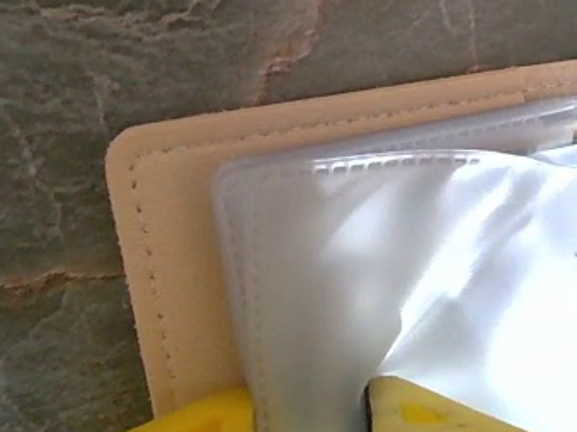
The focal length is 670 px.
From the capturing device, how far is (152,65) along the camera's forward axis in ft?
0.27

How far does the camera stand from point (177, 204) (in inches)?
3.47

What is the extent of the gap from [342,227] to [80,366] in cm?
4.1

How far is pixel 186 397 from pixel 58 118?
42 mm

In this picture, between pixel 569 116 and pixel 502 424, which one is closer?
pixel 502 424

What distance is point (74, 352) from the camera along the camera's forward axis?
94 millimetres

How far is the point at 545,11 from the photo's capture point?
9.3 cm

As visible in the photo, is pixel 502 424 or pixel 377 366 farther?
pixel 377 366

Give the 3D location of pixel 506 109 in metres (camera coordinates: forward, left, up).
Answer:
(0.095, -0.032, 0.015)

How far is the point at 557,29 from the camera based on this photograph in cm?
9.5

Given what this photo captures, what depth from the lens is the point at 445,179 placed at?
3.65 inches

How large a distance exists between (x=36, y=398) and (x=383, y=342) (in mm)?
49

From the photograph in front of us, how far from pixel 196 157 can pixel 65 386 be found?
0.04 meters

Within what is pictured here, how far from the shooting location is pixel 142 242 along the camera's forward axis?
0.292ft

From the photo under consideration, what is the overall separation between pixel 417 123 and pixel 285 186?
0.02 m

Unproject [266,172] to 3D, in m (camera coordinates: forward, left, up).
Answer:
(0.088, 0.003, 0.006)

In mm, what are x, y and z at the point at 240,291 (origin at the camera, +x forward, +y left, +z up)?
(91, 6, -10)

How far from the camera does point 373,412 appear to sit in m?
0.08

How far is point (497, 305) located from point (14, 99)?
73mm

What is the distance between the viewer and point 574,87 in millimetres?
97
